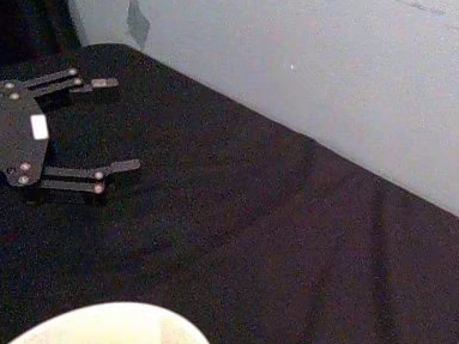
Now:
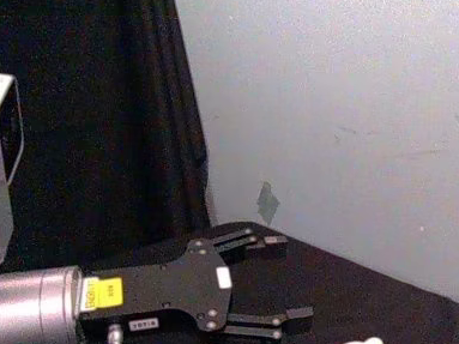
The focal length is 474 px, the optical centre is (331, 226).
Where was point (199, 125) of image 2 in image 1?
out of view
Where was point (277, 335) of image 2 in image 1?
[99, 189]
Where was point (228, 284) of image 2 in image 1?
[44, 134]
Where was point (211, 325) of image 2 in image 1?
[23, 180]
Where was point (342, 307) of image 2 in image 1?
[207, 147]
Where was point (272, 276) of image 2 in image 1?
[138, 110]
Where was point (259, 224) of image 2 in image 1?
[129, 47]
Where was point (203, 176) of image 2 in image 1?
out of view
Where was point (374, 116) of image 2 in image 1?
out of view
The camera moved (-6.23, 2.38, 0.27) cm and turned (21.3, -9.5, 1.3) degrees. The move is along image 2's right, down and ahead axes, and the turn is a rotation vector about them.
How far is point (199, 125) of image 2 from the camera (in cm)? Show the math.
In image 1: out of view, so can't triangulate
Depth ≈ 92.1 cm
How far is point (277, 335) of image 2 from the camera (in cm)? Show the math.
In image 1: (99, 189)
Lens distortion: small
With the camera's turn undone = (99, 189) rotated by (-21.3, 9.5, -1.3) degrees = (184, 371)
Shift in x = 184 - 277 = -93 px
Pixels from centre = 184 - 331 = -147 px
Depth = (focal length · move right - pixels from centre · move ahead) / shift = (474 · (-6.23) - (-147) · 0.27) / (-93) = (-2953.02 - (-39.69)) / (-93) = -2913.33 / (-93) = 31.3 cm
